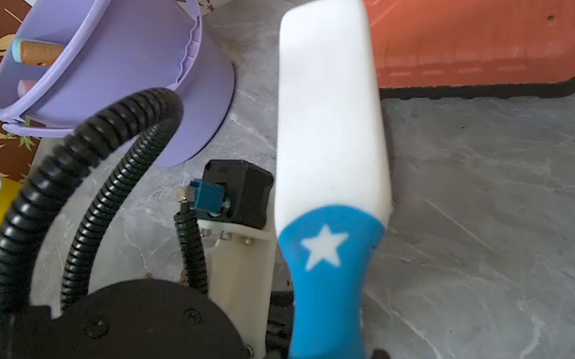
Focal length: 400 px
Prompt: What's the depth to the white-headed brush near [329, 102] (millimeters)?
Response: Roughly 125 mm.

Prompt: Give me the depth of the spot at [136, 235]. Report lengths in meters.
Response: It's 0.508 m away.

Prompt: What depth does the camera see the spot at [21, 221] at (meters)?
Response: 0.105 m.

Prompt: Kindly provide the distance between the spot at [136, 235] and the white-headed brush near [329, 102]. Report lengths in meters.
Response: That's roughly 0.437 m.

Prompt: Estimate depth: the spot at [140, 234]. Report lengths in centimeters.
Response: 50.1 cm or so.

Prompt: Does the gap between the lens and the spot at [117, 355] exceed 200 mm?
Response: No.

